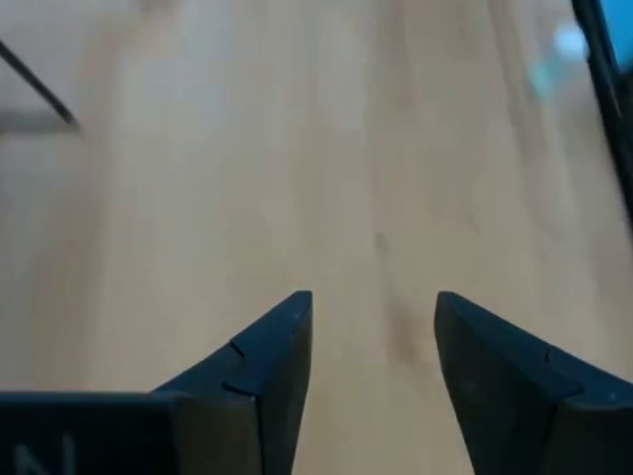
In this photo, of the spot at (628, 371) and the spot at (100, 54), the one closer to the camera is the spot at (628, 371).
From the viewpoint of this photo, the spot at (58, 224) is 38 cm away.
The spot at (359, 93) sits 42 cm from the camera.
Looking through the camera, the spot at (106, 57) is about 43 cm away.
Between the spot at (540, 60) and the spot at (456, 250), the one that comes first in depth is the spot at (456, 250).
